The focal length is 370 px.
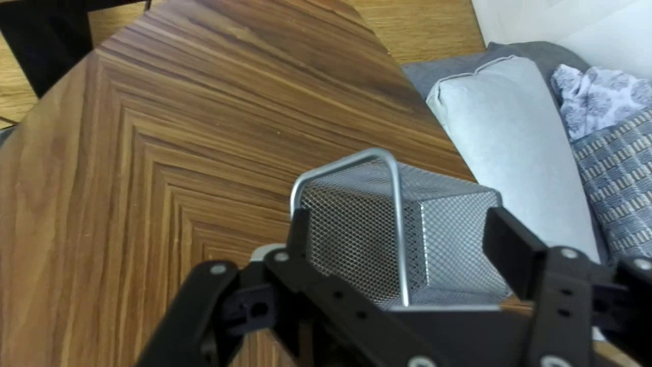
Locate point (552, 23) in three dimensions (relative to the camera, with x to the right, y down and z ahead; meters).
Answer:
(0.824, -0.598, 1.374)

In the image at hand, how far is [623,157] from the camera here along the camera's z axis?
94.1 centimetres

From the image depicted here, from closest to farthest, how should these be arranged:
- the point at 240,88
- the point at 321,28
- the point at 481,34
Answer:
the point at 240,88 → the point at 321,28 → the point at 481,34

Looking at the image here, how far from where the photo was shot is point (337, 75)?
28.0 centimetres

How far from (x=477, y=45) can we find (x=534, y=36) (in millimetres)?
332

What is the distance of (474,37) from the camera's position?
1.750 metres

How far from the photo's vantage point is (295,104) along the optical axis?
259mm

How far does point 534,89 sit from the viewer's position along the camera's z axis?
0.734m

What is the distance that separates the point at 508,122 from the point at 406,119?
17.48 inches

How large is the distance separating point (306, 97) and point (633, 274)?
20.8 centimetres

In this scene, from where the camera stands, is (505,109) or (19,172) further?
(505,109)

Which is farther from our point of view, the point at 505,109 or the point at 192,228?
the point at 505,109

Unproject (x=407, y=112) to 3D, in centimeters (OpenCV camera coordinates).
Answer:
(6.4, -6.0, 30.3)

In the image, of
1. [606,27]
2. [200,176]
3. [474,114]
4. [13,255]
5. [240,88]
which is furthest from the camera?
[606,27]

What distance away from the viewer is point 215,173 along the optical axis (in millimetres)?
227

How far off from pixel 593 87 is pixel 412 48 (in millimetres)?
722

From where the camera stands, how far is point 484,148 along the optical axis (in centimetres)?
62.8

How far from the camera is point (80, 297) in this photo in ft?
0.613

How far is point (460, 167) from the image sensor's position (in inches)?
12.52

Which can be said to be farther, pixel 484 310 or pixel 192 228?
pixel 192 228

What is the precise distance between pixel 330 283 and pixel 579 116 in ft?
4.005

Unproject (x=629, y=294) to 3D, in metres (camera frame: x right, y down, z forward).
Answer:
(0.088, 0.032, 0.109)

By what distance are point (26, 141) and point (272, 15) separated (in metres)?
0.167
